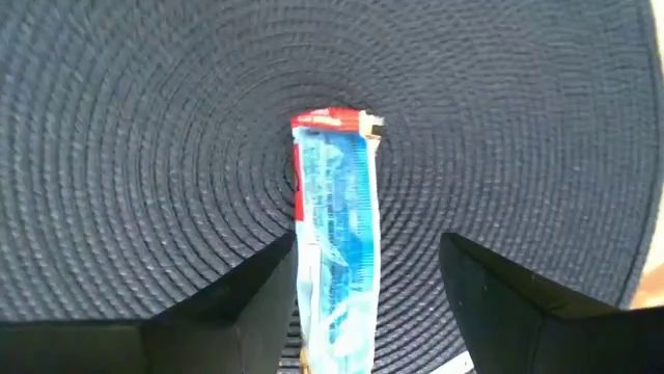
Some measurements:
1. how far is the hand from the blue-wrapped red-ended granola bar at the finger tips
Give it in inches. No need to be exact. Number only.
2
